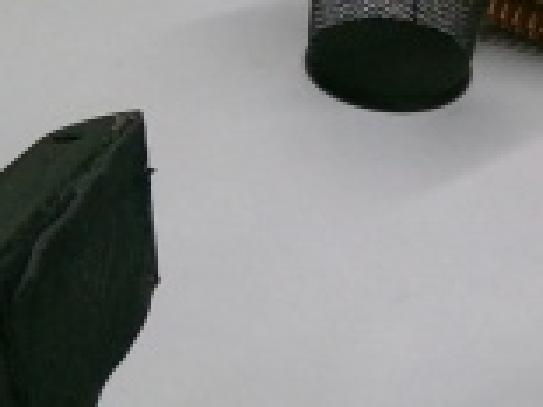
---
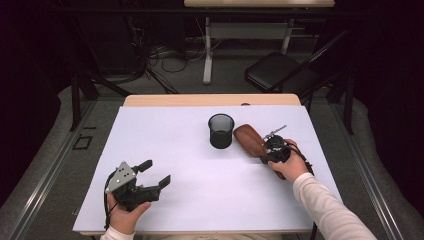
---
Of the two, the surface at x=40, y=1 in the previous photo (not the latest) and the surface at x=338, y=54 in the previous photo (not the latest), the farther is the surface at x=40, y=1 in the previous photo (not the latest).
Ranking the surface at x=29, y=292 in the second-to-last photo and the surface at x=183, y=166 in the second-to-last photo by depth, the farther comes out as the surface at x=183, y=166 in the second-to-last photo.
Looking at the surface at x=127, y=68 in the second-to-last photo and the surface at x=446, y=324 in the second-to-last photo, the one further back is the surface at x=127, y=68 in the second-to-last photo.
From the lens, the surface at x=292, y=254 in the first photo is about 10.9 inches away.
